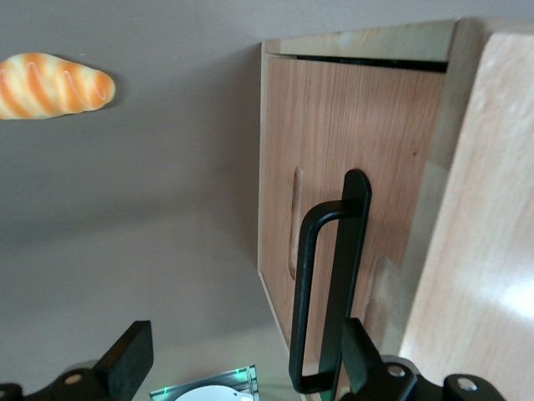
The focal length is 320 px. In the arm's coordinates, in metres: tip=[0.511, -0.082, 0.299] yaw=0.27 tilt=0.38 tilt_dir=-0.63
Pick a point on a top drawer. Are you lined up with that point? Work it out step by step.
Top drawer: pixel (392, 149)
Spot straight below the gripper: (202, 147)
Gap right in the picture ≈ 0.079 m
Gap up in the picture ≈ 0.072 m
Picture right, in the arm's axes = (cos(yaw), sin(yaw)) = (cos(0.27), sin(0.27)) = (0.964, 0.267)
Picture up, in the arm's axes = (-sin(yaw), cos(yaw)) = (-0.267, 0.964)
Move = gap right × picture right + gap up × picture up = 0.079 × (0.964, 0.267) + 0.072 × (-0.267, 0.964) = (0.057, 0.091) m
Target = tip + move = (0.511, -0.082) + (0.057, 0.091) = (0.568, 0.009) m
Distance to move = √(0.057² + 0.091²) = 0.107 m
Lined up (within 0.02 m)? 0.107 ≥ 0.02, so no
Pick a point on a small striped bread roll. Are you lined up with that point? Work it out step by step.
Small striped bread roll: pixel (52, 84)
Spot straight below the gripper: (202, 147)
Gap right in the picture ≈ -0.143 m
Gap up in the picture ≈ 0.085 m
Picture right, in the arm's axes = (cos(yaw), sin(yaw)) = (cos(0.27), sin(0.27)) = (0.964, 0.267)
Picture up, in the arm's axes = (-sin(yaw), cos(yaw)) = (-0.267, 0.964)
Move = gap right × picture right + gap up × picture up = -0.143 × (0.964, 0.267) + 0.085 × (-0.267, 0.964) = (-0.161, 0.044) m
Target = tip + move = (0.511, -0.082) + (-0.161, 0.044) = (0.350, -0.038) m
Distance to move = √((-0.161)² + 0.044²) = 0.167 m
Lined up (within 0.02 m)? 0.167 ≥ 0.02, so no
